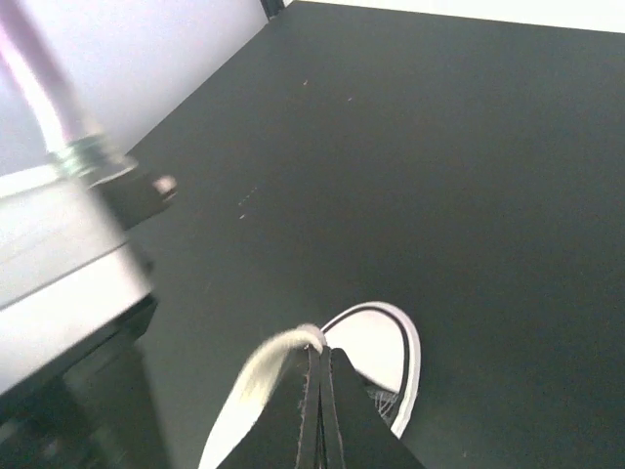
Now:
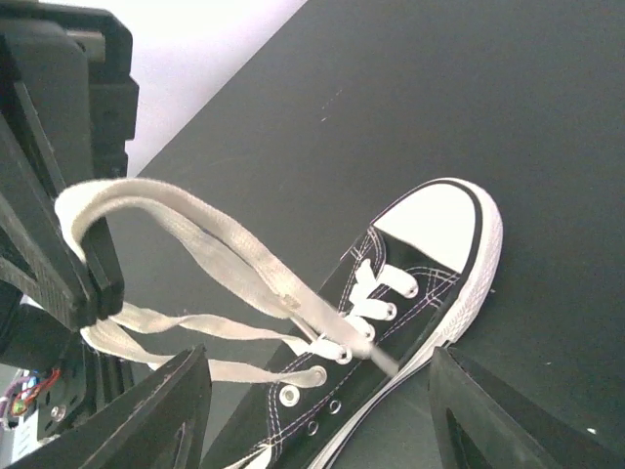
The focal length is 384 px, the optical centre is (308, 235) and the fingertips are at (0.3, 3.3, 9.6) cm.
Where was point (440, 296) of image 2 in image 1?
[386, 414]
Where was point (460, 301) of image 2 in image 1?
[400, 414]
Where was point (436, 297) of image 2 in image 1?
[383, 415]
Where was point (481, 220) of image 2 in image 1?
[408, 348]
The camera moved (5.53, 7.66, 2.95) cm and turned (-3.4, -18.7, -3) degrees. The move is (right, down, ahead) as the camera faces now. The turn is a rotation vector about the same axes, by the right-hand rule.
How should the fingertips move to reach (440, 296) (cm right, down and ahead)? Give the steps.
Match in image 1: (386, 414)
Lens distortion: small
Without the rotation = (386, 414) rotated by (3.4, 18.7, 3) degrees = (516, 415)
Shift in y = 415 - 296 = 119 px
Pixels from centre = 415 - 235 = 180 px
Depth = (focal length * move down - pixels from centre * move ahead) / shift = (384 * 7.66 - 180 * 2.95) / 119 = (2941.44 - 531) / 119 = 2410.44 / 119 = 20.3 cm
Right of the camera = (x - centre x) * depth / focal length = (440 - 308) * 20.3 / 384 = 7.0 cm
Down from the camera = (y - centre y) * depth / focal length = (296 - 235) * 20.3 / 384 = 3.2 cm
From the fingertips = (right, down, depth) - fingertips = (7.0, 3.2, 20.3) - (0.3, 3.3, 9.6) = (6.7, -0.1, 10.7) cm
Between the fingers? no
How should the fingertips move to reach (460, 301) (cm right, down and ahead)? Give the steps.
Match in image 1: (400, 414)
Lens distortion: small
Without the rotation = (400, 414) rotated by (3.4, 18.7, 3) degrees = (534, 418)
Shift in y = 418 - 301 = 117 px
Pixels from centre = 418 - 235 = 183 px
Depth = (focal length * move down - pixels from centre * move ahead) / shift = (384 * 7.66 - 183 * 2.95) / 117 = (2941.44 - 539.85) / 117 = 2401.59 / 117 = 20.5 cm
Right of the camera = (x - centre x) * depth / focal length = (460 - 308) * 20.5 / 384 = 8.1 cm
Down from the camera = (y - centre y) * depth / focal length = (301 - 235) * 20.5 / 384 = 3.5 cm
From the fingertips = (right, down, depth) - fingertips = (8.1, 3.5, 20.5) - (0.3, 3.3, 9.6) = (7.8, 0.2, 10.9) cm
Between the fingers? no
